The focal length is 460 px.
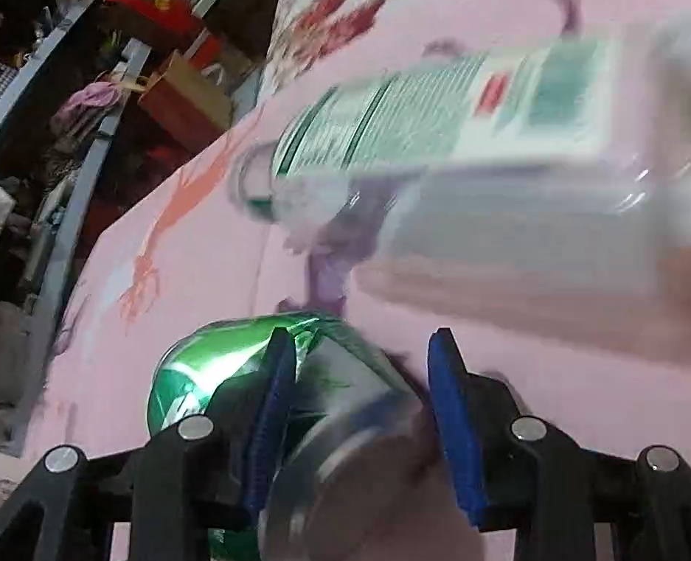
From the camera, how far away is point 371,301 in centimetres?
19.3

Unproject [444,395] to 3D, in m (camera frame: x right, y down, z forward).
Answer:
(0.022, 0.027, 0.100)

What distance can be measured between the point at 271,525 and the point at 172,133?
1.668 metres

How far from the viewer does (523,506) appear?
66 millimetres

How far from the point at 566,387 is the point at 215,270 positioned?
0.246 meters

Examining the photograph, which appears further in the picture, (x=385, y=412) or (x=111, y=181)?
(x=111, y=181)

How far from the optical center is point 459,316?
15.9cm

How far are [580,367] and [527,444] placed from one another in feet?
0.197

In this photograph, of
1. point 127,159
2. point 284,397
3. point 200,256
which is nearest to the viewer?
point 284,397

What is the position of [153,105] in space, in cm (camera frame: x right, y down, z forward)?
(-69.9, -61.5, 144.6)

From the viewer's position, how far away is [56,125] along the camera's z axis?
4.385 feet

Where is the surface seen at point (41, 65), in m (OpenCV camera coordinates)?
(-1.142, -0.759, 1.270)

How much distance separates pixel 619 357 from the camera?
0.113 meters

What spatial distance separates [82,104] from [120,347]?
1.391 meters

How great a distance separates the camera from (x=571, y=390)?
0.395 feet

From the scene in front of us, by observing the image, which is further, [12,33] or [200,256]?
[12,33]

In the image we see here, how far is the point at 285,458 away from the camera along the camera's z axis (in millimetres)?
105

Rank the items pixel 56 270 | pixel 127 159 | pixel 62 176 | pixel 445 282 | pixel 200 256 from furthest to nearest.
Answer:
1. pixel 127 159
2. pixel 62 176
3. pixel 56 270
4. pixel 200 256
5. pixel 445 282

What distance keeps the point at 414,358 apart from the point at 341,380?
50 mm

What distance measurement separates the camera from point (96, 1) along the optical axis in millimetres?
1506

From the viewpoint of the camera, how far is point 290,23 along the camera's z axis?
65.3cm
